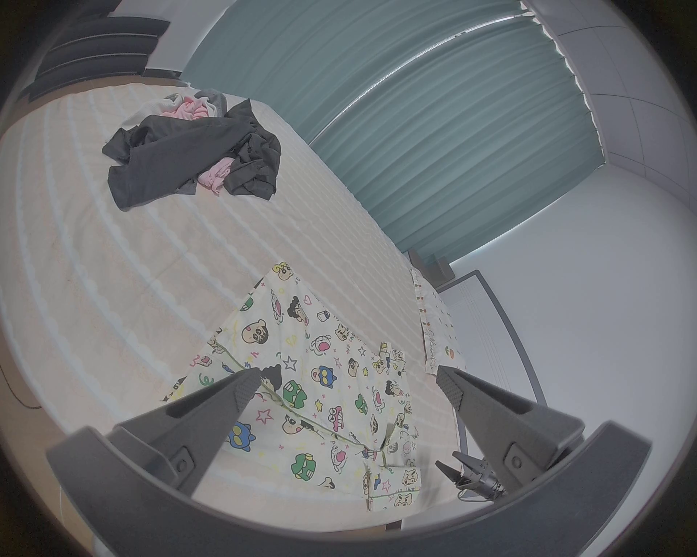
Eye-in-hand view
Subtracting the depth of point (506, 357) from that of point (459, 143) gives 11 inches.
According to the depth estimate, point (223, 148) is 13 inches from the camera.
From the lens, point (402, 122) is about 44 inches away.
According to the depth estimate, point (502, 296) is 44 inches from the camera.
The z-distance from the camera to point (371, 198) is 60 inches.
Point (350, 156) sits 52 inches from the camera.
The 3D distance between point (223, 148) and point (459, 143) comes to 62 inches.
